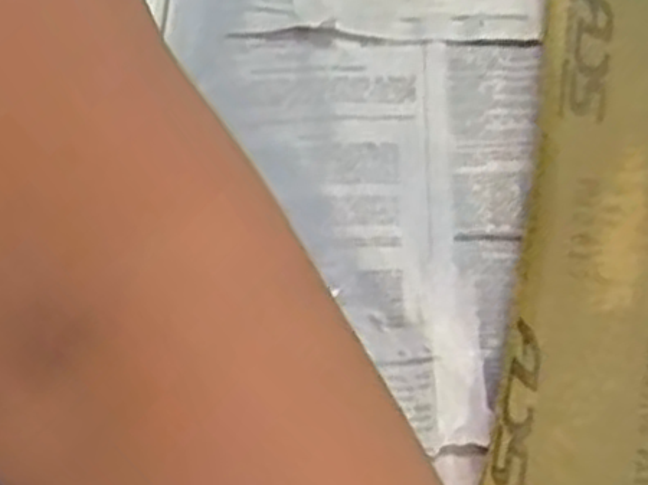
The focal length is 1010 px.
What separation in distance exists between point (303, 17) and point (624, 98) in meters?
0.14

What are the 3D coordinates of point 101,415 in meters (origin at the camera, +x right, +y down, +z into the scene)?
(-0.043, 0.034, 0.197)

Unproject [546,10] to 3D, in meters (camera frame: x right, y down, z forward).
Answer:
(0.095, -0.099, 0.429)

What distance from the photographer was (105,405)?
0.644 ft

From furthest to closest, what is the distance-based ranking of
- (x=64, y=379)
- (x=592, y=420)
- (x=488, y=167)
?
(x=488, y=167) > (x=592, y=420) > (x=64, y=379)

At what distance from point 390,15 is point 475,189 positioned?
89mm

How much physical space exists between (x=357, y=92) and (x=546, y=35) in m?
0.09

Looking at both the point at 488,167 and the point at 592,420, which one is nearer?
the point at 592,420

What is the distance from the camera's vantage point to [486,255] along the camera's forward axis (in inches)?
15.33

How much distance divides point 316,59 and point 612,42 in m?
0.12

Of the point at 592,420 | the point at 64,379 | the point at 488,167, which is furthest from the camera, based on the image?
the point at 488,167

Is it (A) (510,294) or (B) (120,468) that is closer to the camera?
(B) (120,468)

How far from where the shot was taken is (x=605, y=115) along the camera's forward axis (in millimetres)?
412

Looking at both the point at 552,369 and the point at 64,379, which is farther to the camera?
the point at 552,369

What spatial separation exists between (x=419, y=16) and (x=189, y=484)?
28.5 centimetres

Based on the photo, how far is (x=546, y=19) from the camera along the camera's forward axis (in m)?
0.43

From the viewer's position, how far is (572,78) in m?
0.42

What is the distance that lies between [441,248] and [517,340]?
0.05 metres

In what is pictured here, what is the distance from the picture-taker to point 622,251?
0.39 meters

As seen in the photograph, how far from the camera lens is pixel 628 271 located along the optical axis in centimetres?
38.5

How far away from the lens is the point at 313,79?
42.1 centimetres

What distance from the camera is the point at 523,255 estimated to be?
1.264 ft

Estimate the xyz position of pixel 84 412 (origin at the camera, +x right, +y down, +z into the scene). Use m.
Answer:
(-0.047, 0.033, 0.199)
